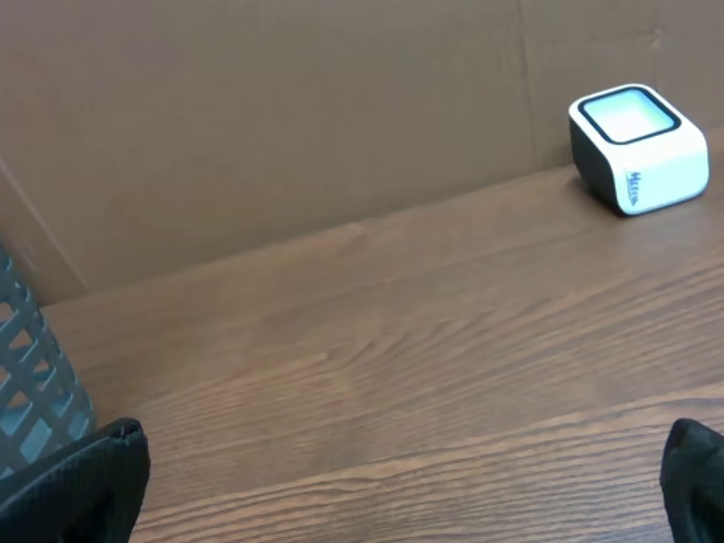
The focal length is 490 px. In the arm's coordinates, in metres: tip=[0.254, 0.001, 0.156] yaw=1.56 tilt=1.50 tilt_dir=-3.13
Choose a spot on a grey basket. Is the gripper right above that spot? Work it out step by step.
Grey basket: pixel (0, 401)
Going straight down, the gripper lands: below the image
Offset right in the image ~ -0.240 m
Offset up in the image ~ 0.128 m
Image right, in the arm's axes = (cos(yaw), sin(yaw)) = (cos(1.56), sin(1.56)) = (0.011, 1.000)
Image up, in the arm's axes = (-sin(yaw), cos(yaw)) = (-1.000, 0.011)
Move = offset right * image right + offset up * image up = -0.240 * (0.011, 1.000) + 0.128 * (-1.000, 0.011) = (-0.131, -0.239) m
Target = tip + move = (0.254, 0.001) + (-0.131, -0.239) = (0.123, -0.238) m
Distance to move = sqrt((-0.131)**2 + (-0.239)**2) = 0.273 m
Lined up (within 0.02 m)? 0.273 >= 0.02, so no
